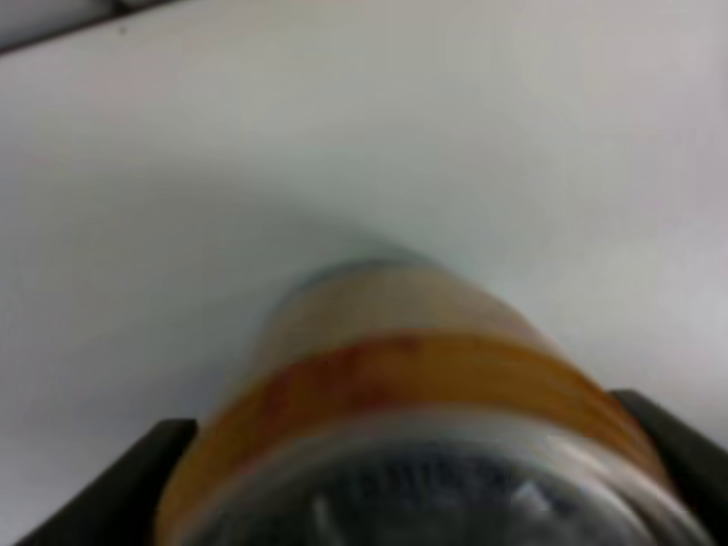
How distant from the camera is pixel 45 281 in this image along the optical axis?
151mm

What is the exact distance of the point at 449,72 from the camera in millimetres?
148

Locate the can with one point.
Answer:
(410, 387)

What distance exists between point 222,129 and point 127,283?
0.039 meters

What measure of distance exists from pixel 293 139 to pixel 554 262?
6.4 centimetres

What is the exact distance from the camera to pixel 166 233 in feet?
0.492

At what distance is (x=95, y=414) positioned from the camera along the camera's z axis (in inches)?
6.15

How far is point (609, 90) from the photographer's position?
0.489ft

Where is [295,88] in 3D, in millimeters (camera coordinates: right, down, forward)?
(-14, -39, 147)

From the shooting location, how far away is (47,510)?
0.526 ft

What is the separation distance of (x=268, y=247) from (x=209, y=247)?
0.012 metres

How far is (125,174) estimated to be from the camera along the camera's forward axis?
0.485ft

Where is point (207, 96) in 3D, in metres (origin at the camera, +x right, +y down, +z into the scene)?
(-0.033, -0.037, 0.147)

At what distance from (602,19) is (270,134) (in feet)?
0.243

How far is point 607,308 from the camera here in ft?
0.516
